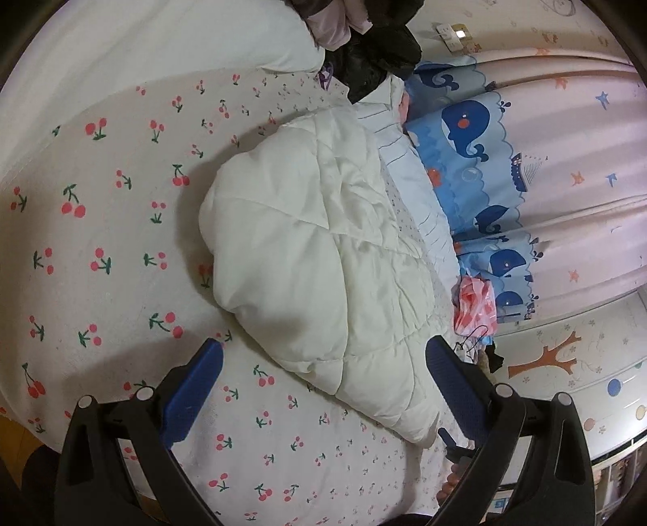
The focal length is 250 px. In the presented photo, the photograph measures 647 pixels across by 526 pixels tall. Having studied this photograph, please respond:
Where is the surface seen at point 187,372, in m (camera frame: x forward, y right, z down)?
(0.076, -0.051, 0.037)

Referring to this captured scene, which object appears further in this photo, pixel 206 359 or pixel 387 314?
pixel 387 314

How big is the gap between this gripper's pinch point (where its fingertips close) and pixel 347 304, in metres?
0.041

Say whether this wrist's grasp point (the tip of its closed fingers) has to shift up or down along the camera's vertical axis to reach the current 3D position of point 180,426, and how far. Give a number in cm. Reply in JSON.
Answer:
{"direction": "down", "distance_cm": 1.8}

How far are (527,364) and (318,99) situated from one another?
2040mm

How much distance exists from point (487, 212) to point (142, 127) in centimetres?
131.9

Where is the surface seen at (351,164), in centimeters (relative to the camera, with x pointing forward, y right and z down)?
(22.6, 2.7, -10.3)

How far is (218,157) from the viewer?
16.3 centimetres

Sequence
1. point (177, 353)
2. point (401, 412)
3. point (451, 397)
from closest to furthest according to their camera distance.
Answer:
point (451, 397), point (177, 353), point (401, 412)

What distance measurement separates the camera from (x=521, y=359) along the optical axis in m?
1.341

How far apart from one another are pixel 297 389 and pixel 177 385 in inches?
4.80

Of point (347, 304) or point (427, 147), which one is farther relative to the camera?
point (427, 147)

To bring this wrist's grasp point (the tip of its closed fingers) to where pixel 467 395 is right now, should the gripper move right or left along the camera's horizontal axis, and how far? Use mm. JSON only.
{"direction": "right", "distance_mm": 52}

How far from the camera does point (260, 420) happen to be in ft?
0.446

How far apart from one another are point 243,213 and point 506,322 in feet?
6.215

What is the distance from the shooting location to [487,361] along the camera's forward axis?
103.0cm

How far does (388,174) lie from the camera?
0.617 m

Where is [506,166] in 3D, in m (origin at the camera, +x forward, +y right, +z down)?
(0.824, 0.821, -0.471)

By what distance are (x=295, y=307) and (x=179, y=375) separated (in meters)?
0.076

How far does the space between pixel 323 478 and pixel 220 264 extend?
19.5 cm

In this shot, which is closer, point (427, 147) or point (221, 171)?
point (221, 171)

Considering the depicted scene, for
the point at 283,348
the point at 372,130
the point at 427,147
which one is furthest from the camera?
the point at 427,147

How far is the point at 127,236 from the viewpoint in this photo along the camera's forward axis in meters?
0.097

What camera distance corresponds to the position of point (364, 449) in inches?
8.80

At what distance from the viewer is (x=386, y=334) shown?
0.632 ft

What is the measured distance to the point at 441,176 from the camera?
3.145ft

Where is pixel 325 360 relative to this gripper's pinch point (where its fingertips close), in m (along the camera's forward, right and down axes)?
(0.030, 0.001, 0.026)
